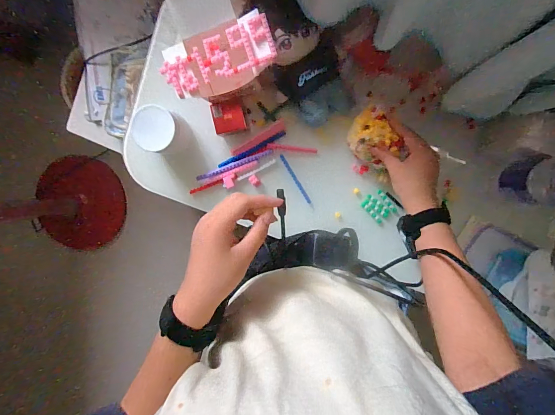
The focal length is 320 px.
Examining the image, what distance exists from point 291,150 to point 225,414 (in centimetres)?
44.3

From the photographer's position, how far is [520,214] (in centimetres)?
49.9

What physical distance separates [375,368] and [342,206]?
1.174 ft

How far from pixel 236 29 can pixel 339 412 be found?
48.4cm

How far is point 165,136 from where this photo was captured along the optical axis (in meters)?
0.530

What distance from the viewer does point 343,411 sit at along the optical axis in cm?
20.9

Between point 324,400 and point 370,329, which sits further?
point 370,329

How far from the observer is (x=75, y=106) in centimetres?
78.5

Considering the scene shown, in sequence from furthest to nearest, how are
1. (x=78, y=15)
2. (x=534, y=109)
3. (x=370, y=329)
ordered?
(x=78, y=15)
(x=534, y=109)
(x=370, y=329)

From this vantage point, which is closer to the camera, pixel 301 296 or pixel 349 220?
pixel 301 296

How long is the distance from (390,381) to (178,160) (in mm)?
494

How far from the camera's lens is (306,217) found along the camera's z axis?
1.933 feet

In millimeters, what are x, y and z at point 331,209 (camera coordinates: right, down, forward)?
(99, 4, 584)

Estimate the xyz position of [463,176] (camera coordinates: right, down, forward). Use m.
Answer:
(0.315, -0.052, 0.541)

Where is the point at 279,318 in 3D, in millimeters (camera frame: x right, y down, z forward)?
(2, 116, 331)

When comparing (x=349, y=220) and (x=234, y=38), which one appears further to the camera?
(x=349, y=220)

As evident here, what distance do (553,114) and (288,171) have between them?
1.236ft

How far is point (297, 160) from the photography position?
0.580m

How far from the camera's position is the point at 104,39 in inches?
31.11

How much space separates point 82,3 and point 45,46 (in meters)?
0.140

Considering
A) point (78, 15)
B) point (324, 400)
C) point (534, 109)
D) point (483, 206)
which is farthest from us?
point (78, 15)

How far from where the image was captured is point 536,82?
1.281 feet

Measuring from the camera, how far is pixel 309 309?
1.096 ft
